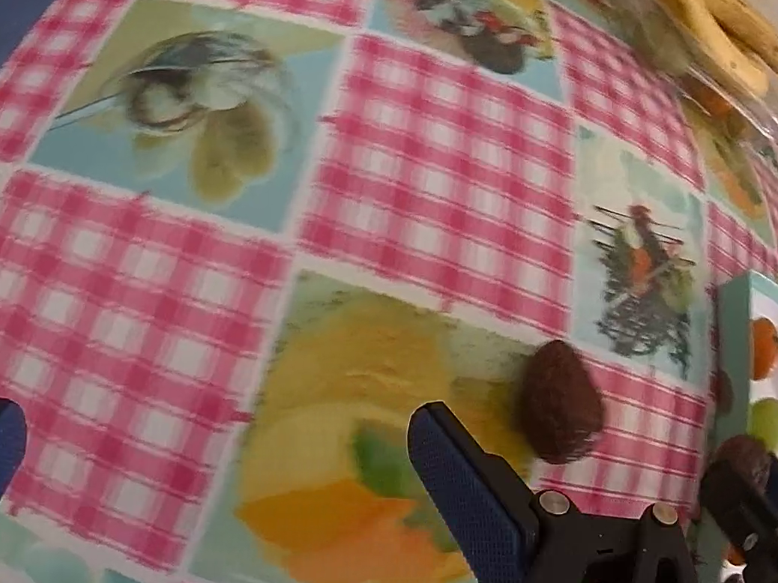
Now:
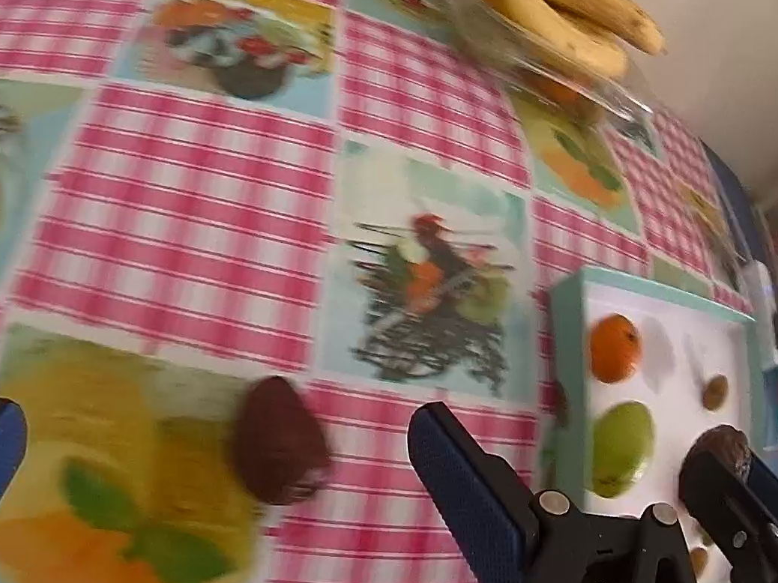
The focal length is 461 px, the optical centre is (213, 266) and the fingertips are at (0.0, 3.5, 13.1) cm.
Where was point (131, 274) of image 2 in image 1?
[420, 229]
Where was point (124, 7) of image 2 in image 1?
out of view
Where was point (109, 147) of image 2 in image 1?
[380, 98]
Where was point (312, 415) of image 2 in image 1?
[591, 377]
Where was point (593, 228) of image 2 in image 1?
[745, 236]
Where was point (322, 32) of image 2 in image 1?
[538, 17]
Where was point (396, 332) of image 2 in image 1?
[624, 310]
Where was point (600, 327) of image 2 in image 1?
[755, 327]
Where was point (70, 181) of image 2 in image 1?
[346, 127]
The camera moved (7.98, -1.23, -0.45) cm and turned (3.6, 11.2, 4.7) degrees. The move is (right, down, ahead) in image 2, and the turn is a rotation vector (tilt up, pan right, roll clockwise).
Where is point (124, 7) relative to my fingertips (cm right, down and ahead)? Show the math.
Match in image 1: out of view, so can't triangulate
Estimated depth ≈ 24.7 cm
Right of the camera ≈ -5.5 cm
Down from the camera ≈ -15.9 cm
From the fingertips = (right, down, depth) − fingertips = (-5.5, -15.9, 24.7) − (0.0, 3.5, 13.1) = (-5.5, -19.4, 11.6) cm
Between the fingers? no
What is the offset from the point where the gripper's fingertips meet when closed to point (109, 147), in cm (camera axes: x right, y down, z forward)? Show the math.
Match in image 1: (380, 98)
Lens distortion: too large to triangulate
Estimated depth ≈ 20.8 cm
Right of the camera ≈ -4.9 cm
Down from the camera ≈ -5.6 cm
From the fingertips = (right, down, depth) − fingertips = (-4.9, -5.6, 20.8) − (0.0, 3.5, 13.1) = (-4.9, -9.1, 7.7) cm
Between the fingers? no
